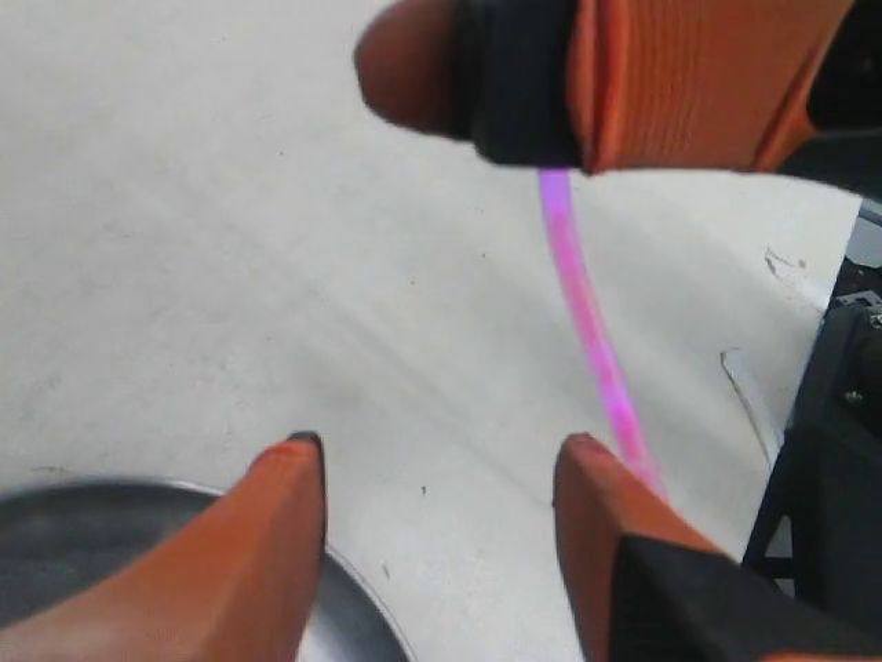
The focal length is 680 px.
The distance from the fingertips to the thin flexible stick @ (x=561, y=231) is 29.6 cm.
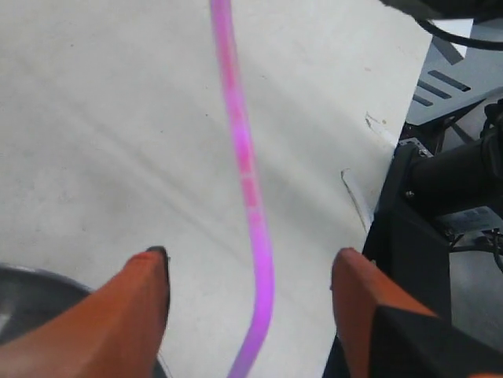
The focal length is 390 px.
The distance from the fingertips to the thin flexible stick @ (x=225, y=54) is 30.0 cm.
